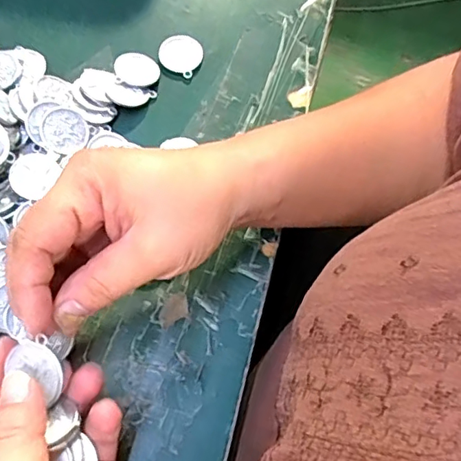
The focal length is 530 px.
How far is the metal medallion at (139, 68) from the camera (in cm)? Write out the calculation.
Edges: (113, 70), (160, 70)
Real span ~ 3.1 cm
Apparent span = 160 - 113 = 47 px
Depth = focal length * real span / apparent span = 530 * 3.1 / 47 = 35.0 cm
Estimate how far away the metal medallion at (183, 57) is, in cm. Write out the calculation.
Edges: (157, 55), (203, 55)
Real span ~ 3.2 cm
Apparent span = 203 - 157 = 46 px
Depth = focal length * real span / apparent span = 530 * 3.2 / 46 = 36.9 cm
